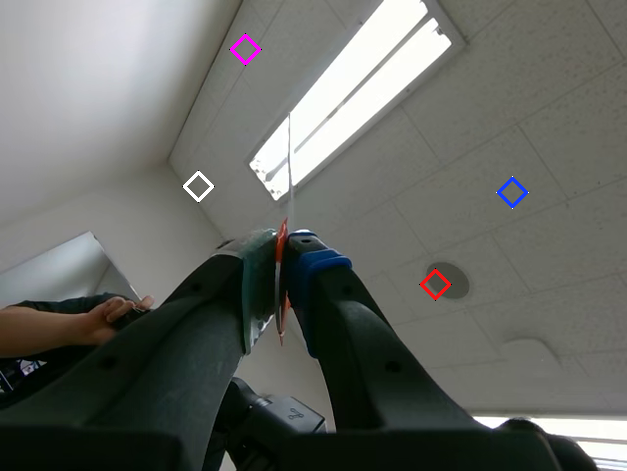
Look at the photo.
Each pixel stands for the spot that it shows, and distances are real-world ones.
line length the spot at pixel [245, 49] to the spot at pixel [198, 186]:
1.0 m
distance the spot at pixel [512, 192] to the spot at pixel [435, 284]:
0.5 m
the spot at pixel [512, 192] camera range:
1.2 m
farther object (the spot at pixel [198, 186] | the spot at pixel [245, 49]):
the spot at pixel [198, 186]
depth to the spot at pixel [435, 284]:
1.6 m
